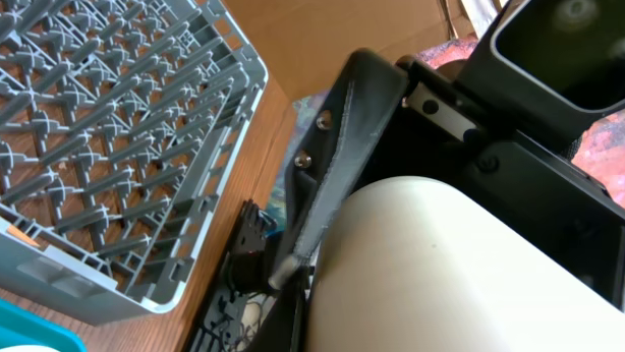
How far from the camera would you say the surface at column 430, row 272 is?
0.062 m
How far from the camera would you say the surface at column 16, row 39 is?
0.350 m
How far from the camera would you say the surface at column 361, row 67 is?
0.107 m
